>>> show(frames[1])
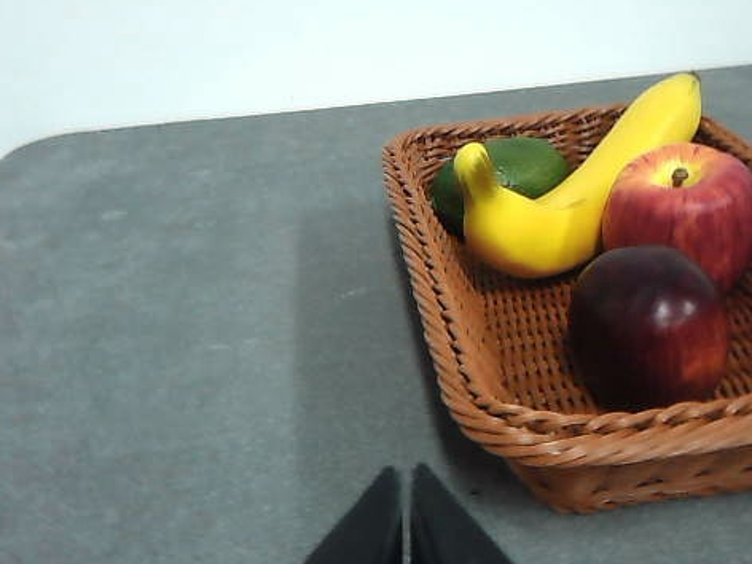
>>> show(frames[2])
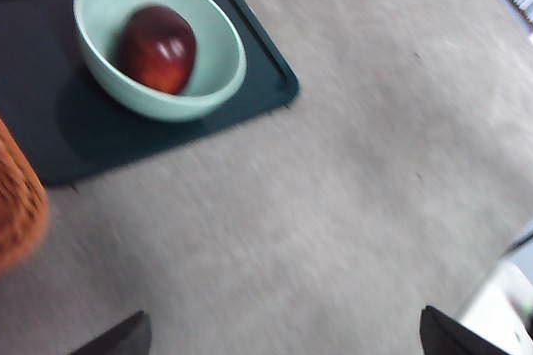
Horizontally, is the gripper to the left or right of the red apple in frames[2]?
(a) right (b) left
a
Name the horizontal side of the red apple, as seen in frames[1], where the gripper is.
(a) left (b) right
a
